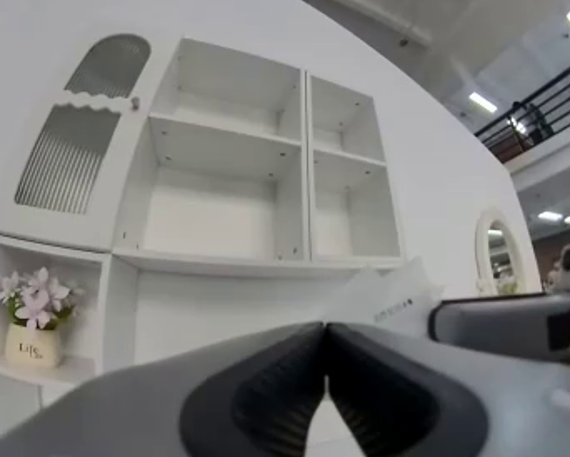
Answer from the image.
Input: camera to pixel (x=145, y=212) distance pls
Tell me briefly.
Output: The depth of pixel (x=145, y=212) is 67.7 centimetres.
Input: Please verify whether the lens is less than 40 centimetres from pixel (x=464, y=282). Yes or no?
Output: no
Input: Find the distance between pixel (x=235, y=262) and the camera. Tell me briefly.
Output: From the lens, pixel (x=235, y=262) is about 51.5 centimetres away.
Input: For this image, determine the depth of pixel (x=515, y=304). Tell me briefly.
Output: The camera is separated from pixel (x=515, y=304) by 10.0 centimetres.
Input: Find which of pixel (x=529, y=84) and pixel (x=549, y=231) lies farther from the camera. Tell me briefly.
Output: Comparing pixel (x=529, y=84) with pixel (x=549, y=231), the object at greater depth is pixel (x=549, y=231).
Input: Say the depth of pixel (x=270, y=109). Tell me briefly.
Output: The distance between the lens and pixel (x=270, y=109) is 91.2 centimetres.
